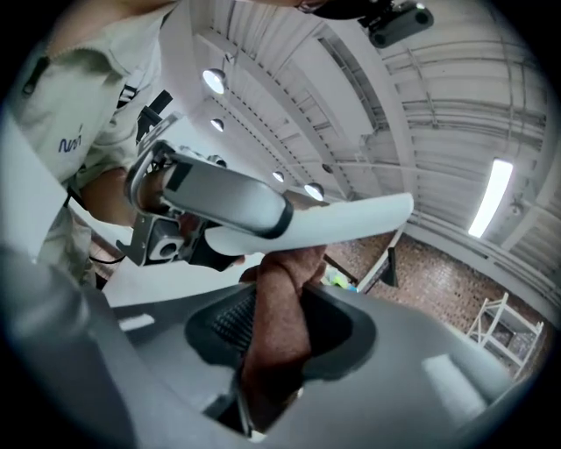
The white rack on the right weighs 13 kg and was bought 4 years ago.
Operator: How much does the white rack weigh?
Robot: 13 kg
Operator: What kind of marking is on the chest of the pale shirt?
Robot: Small dark lettering
Operator: Report the depth value at the spot at pixel column 258, row 167. Measure in feet. Digits only.
Robot: 19.8
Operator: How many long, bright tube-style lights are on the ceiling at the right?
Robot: There is one long tube-style light.
Operator: If I drew a straight line from the spot at pixel column 293, row 106 to the spot at pixel column 295, row 291, how long would it be? Measure in feet. Digits only.
Robot: 10.8
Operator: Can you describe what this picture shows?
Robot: A fisheye view looks up past a grey surface with a dark opening at a person in a light shirt, an arm, and grey and white equipment, under a high white ceiling with lights.
Operator: what is distance of the spot seen at column 276, row 320 to the camera
Measure in feet. Digits only.
Robot: 0.2
